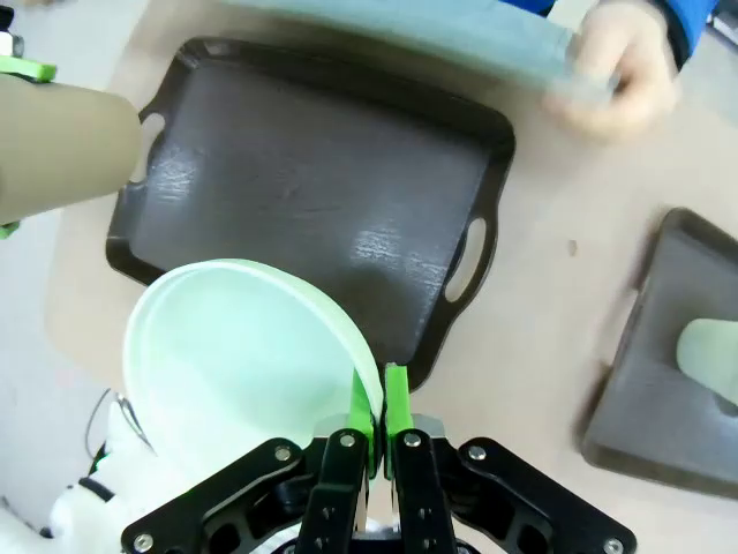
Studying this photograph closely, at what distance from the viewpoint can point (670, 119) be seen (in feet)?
1.200

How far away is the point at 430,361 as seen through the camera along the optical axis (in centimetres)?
38.4

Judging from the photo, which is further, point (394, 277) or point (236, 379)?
point (394, 277)

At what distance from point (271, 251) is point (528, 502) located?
14.67 inches

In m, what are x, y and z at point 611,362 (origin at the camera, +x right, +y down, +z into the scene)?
(0.251, 0.082, 0.389)

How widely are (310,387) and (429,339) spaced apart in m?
0.241

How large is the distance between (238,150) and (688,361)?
1.745ft

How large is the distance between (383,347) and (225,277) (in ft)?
0.898

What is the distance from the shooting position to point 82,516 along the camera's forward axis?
14.77 inches

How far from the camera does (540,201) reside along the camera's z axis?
39.1 centimetres

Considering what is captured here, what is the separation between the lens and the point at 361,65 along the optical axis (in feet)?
1.321

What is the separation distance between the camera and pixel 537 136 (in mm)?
387

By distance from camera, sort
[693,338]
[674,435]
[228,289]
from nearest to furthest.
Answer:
[228,289]
[693,338]
[674,435]

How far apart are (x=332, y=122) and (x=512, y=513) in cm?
39.4

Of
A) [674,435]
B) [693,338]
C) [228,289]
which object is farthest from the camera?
[674,435]

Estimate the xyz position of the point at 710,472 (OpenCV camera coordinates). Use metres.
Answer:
(0.433, 0.241, 0.373)

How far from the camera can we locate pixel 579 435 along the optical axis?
39.7 cm

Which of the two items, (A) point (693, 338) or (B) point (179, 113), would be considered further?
(B) point (179, 113)

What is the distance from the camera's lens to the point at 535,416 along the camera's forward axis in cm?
40.1

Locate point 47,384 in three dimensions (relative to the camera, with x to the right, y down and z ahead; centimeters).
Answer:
(-132.2, 40.2, 129.5)

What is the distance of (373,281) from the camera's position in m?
0.408

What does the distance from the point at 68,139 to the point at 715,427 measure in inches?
25.65
